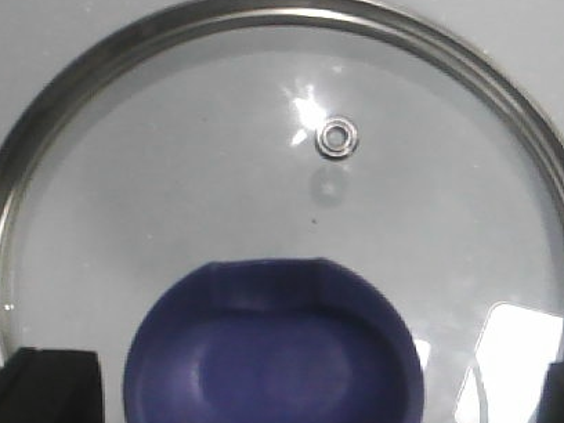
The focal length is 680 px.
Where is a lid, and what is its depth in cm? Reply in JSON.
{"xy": [285, 299], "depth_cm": 14.0}
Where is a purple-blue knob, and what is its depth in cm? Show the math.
Location: (271, 389)
Opposite edges: (123, 397), (423, 385)
Size in pixels = sqrt((423 - 123)^2 + (397 - 385)^2) = 300 px
Physical size: about 6.1 cm
Depth = focal length * physical size / size in pixels = 680 * 6.1 / 300 = 13.8 cm
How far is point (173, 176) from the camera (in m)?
0.185
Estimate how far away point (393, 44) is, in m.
0.177
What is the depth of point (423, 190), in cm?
18.5
